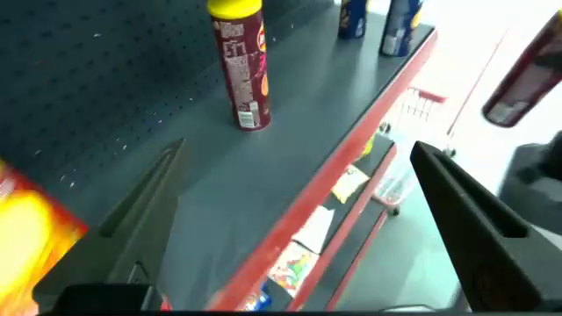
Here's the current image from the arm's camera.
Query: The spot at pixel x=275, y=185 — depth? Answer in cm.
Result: Around 42.6 cm.
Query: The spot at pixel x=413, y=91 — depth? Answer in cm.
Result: Around 90.1 cm.
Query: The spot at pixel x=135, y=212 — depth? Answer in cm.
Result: Around 8.1 cm.
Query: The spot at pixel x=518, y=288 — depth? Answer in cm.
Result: Around 7.2 cm.
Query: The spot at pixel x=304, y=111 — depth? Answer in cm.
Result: Around 52.5 cm.
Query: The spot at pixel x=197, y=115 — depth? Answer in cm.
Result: Around 54.5 cm.
